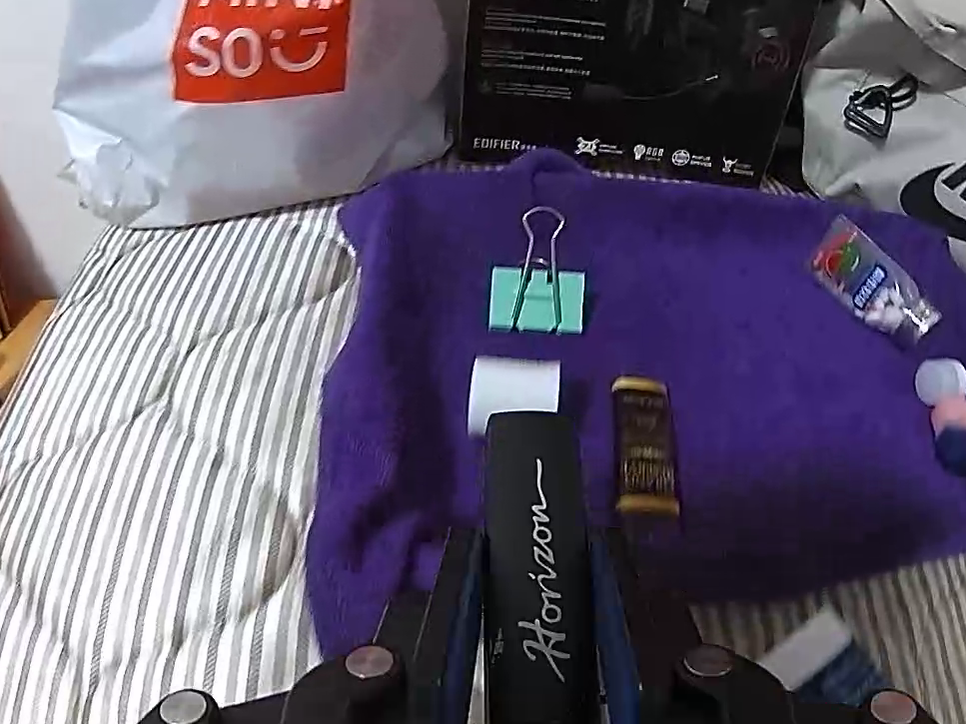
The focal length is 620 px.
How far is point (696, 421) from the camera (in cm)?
24.6
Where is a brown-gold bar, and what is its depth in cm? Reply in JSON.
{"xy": [644, 445], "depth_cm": 22.2}
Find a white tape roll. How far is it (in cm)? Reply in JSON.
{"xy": [515, 389], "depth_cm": 21.4}
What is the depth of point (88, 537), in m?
0.185
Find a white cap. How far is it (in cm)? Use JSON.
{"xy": [940, 379], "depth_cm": 25.6}
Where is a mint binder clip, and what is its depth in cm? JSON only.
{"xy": [536, 296], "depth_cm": 26.5}
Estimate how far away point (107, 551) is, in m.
0.183
